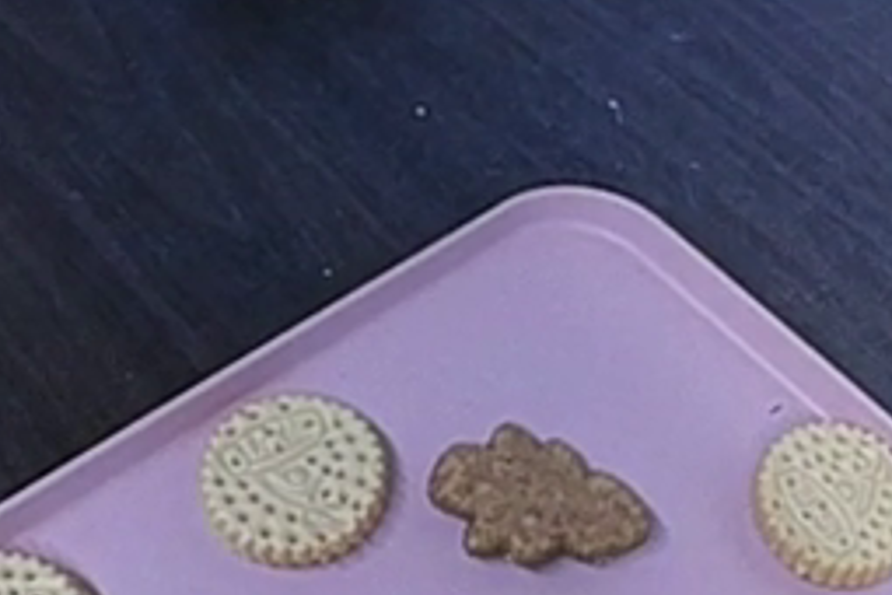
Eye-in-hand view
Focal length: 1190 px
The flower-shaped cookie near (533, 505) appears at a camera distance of 293 millimetres.
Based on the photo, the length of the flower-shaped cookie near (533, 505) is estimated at 53 millimetres.
